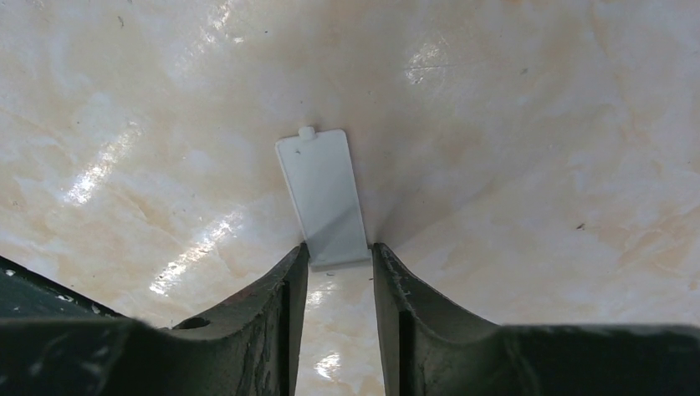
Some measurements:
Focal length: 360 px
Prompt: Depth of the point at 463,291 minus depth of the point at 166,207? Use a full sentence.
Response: Relative to the camera, the point at 463,291 is deeper than the point at 166,207 by 1.3 inches.

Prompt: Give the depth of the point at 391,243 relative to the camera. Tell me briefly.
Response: The depth at the point at 391,243 is 5.8 inches.

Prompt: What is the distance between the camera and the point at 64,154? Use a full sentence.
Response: From the viewpoint of this photo, the point at 64,154 is 4.8 inches away.

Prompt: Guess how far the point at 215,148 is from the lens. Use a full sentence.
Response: The point at 215,148 has a depth from the camera of 4.8 inches.

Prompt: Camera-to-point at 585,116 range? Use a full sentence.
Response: Relative to the camera, the point at 585,116 sits at a depth of 4.6 inches.

